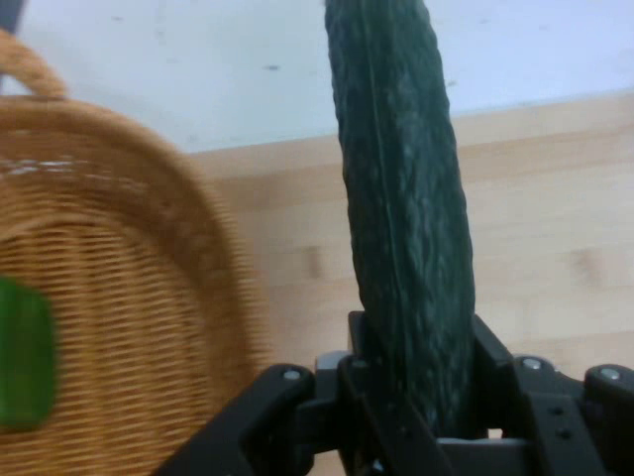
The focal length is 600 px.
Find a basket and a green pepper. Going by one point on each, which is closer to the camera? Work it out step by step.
Basket: pixel (119, 297), depth ≈ 35.0 cm
Green pepper: pixel (22, 367), depth ≈ 30.6 cm
Depths: 30.6 < 35.0
Closer to the camera: green pepper
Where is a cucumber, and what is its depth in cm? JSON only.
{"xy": [401, 208], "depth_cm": 14.4}
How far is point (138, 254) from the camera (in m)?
0.356
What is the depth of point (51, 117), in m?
0.312
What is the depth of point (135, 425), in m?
0.330
